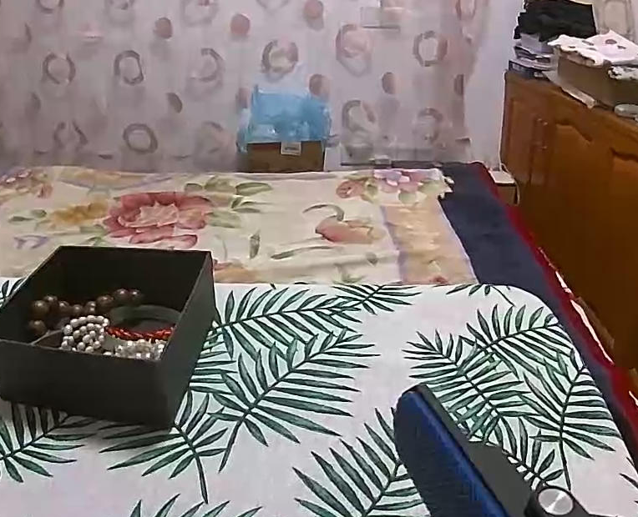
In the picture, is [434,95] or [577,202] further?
[434,95]

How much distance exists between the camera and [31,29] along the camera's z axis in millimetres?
1800

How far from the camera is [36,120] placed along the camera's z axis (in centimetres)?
199.4

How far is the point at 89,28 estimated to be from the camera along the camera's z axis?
1.845 meters

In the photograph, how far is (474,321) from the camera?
397 millimetres

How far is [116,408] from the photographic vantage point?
283 millimetres

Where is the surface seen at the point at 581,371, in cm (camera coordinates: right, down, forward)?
(20.1, 8.1, 34.2)

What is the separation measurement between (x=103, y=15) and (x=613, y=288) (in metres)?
2.148

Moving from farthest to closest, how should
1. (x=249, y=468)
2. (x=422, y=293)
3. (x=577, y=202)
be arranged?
1. (x=577, y=202)
2. (x=422, y=293)
3. (x=249, y=468)

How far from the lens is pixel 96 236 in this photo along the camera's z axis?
1136mm

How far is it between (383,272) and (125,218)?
2.142 feet

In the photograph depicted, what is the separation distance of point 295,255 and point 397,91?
127.6cm

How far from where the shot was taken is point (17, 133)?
2009 mm

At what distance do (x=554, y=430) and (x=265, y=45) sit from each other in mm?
1992

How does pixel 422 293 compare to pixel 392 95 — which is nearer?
pixel 422 293

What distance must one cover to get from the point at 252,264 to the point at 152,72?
133.6 centimetres

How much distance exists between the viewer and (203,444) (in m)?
0.283

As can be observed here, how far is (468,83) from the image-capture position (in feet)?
6.921

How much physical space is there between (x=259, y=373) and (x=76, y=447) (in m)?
0.130

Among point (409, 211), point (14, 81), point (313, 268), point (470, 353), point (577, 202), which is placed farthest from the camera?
point (14, 81)

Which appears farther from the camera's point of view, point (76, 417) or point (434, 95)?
point (434, 95)

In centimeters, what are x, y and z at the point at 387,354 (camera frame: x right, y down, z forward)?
(5.0, 6.8, 36.2)

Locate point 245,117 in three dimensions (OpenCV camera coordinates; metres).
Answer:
(-0.300, -0.598, 2.119)
